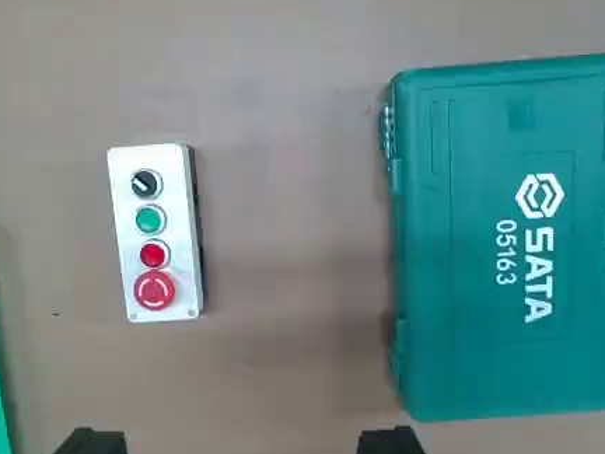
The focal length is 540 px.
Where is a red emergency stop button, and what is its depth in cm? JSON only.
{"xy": [153, 290], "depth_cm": 50.7}
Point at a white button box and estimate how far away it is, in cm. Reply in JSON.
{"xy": [153, 233], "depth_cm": 50.8}
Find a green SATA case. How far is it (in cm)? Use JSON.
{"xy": [528, 236], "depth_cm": 50.9}
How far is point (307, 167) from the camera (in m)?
0.567
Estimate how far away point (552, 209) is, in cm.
50.3
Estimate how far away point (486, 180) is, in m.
0.499
